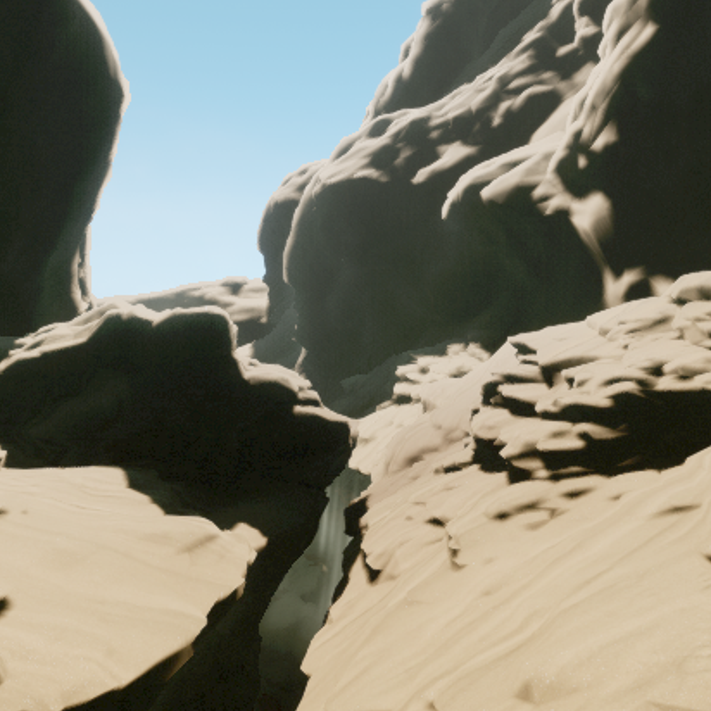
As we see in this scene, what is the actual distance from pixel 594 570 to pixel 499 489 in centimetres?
390

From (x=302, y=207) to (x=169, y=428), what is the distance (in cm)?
5706

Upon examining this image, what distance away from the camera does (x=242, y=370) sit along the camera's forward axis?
16799 mm

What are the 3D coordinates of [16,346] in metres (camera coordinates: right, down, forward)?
(-10.73, -0.29, 17.99)

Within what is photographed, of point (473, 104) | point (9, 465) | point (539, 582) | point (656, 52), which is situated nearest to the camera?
point (539, 582)

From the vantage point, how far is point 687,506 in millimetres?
8472

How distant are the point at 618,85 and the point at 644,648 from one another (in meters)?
32.0

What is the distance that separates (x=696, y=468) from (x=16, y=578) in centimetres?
1056

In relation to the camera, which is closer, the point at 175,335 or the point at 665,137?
the point at 175,335

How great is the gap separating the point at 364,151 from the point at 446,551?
188 feet

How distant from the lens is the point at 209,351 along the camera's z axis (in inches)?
633

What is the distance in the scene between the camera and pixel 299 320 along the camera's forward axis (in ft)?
247

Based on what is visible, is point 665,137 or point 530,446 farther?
point 665,137

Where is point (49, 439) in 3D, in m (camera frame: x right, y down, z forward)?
(-8.58, 2.36, 15.86)

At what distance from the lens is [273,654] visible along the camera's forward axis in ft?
84.9

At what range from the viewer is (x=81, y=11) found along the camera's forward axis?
27238 mm

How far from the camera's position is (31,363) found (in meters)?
16.9

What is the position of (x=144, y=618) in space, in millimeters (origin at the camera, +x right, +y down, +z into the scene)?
(-2831, 3550, 7514)

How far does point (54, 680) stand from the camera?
5.81 m

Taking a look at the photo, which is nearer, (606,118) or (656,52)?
(656,52)

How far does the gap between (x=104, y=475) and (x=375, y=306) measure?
149 feet

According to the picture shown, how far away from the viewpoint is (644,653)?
5606mm

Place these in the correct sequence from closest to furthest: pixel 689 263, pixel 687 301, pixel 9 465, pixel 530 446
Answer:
pixel 530 446 → pixel 687 301 → pixel 9 465 → pixel 689 263
